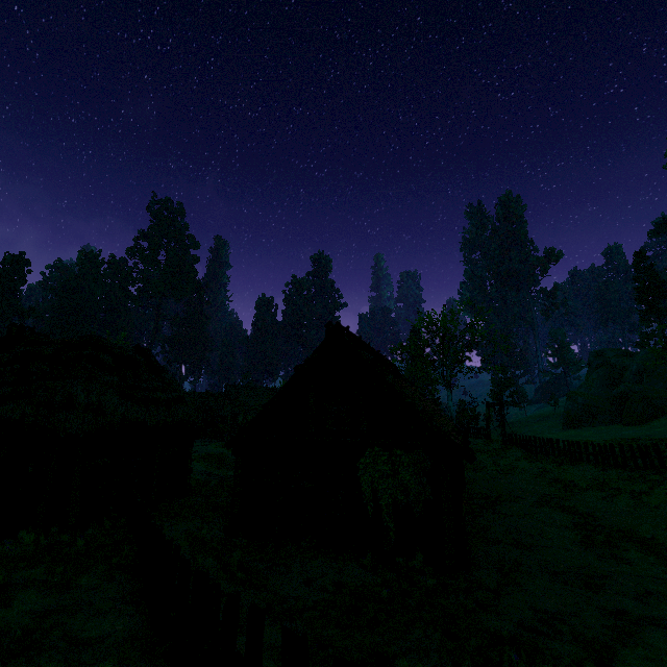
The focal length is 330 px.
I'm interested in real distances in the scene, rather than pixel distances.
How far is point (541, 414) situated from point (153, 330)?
84.9m

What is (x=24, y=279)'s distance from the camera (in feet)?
224

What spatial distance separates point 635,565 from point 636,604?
2.95 m

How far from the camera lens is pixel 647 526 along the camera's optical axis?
13.1 meters

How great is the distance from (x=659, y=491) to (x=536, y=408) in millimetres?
71891

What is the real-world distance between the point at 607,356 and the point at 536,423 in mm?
17017

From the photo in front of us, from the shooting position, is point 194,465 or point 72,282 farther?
point 72,282

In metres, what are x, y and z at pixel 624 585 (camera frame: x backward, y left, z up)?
(-9.20, -8.04, -6.95)

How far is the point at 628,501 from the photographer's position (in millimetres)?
14977

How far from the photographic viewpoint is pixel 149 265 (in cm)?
7794

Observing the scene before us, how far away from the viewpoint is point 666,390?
4141cm

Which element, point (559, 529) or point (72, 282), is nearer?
point (559, 529)

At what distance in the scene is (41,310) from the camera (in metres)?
76.7

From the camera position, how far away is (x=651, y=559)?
11.0 meters

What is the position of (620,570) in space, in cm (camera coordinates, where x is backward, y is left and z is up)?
(-1006, -866, -715)

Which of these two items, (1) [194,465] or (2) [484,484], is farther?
(1) [194,465]

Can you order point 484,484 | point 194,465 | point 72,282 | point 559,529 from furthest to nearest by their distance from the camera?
point 72,282 → point 194,465 → point 484,484 → point 559,529

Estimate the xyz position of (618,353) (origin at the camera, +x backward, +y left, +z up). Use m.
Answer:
(-55.22, -47.19, -3.36)

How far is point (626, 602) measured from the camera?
27.3ft

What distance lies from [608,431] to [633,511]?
30.1 meters

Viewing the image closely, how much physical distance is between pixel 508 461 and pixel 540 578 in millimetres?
17290

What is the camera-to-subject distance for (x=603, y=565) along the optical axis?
1041cm

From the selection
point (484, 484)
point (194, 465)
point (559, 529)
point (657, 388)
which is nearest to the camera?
point (559, 529)
